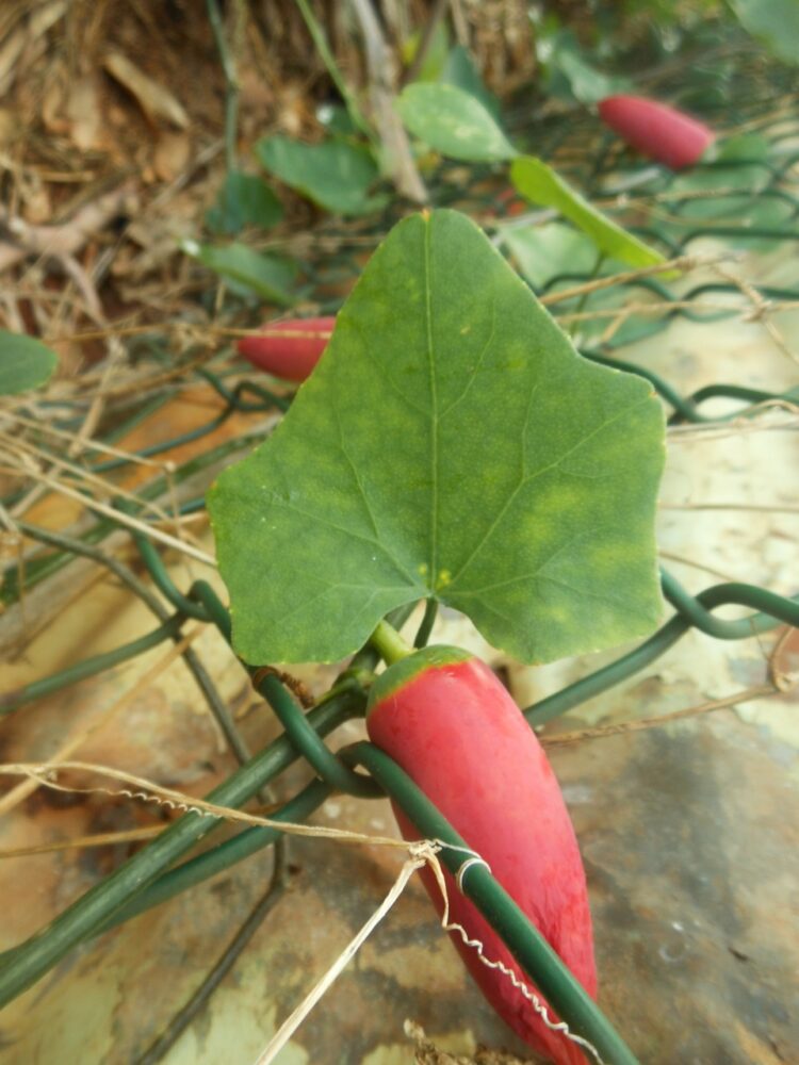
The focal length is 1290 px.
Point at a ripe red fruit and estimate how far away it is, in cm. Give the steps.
Pixel: (656, 130)
Edges: (599, 104), (704, 150)
Apparent size = √((704 - 599)² + (150 - 104)²) = 115 px
Actual size ≈ 4.4 cm
Depth = focal length × actual size / apparent size = 1290 × 4.4 / 115 = 49.4 cm
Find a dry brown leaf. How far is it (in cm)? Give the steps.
Pixel: (146, 91)
Edges: (106, 56), (188, 127)
Apparent size = √((188 - 106)² + (127 - 56)²) = 108 px
Actual size ≈ 4.3 cm
Depth = focal length × actual size / apparent size = 1290 × 4.3 / 108 = 51.4 cm
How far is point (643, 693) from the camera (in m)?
0.302
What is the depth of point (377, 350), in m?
0.250
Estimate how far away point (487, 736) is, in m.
0.236
